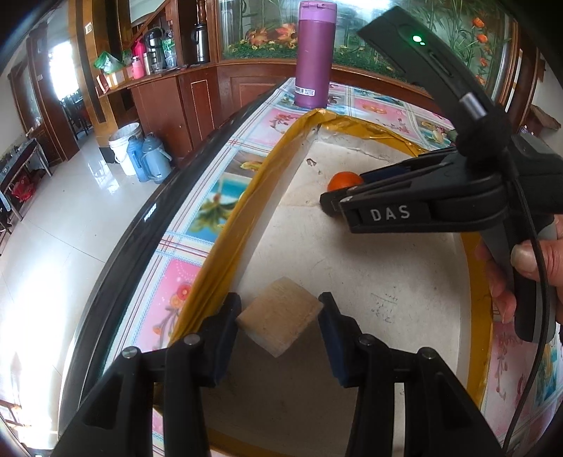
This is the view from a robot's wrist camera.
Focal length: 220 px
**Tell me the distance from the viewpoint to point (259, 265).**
15.0 centimetres

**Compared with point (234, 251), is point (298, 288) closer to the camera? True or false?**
true

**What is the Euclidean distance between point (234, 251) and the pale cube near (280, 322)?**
5.2 centimetres

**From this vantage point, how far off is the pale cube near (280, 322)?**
9.3 centimetres

